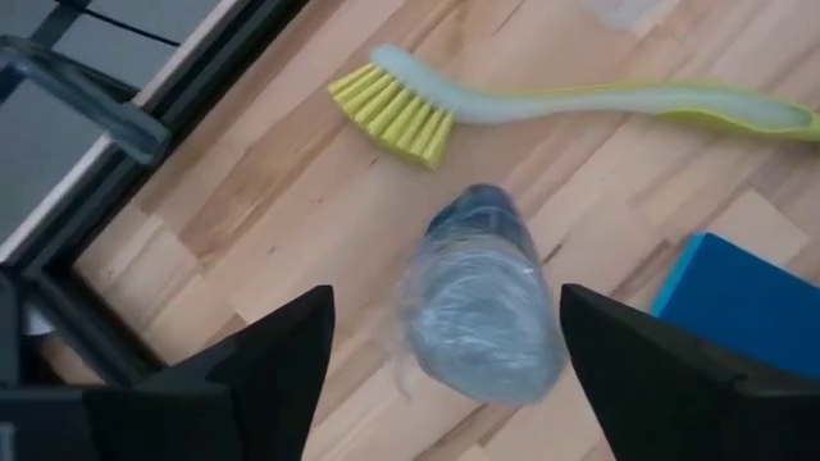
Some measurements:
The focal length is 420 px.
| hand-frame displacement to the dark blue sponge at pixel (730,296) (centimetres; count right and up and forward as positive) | +15.3, -4.7, +9.2 |
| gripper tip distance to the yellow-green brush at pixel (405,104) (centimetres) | 13.1 |
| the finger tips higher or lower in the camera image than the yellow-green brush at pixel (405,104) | lower |
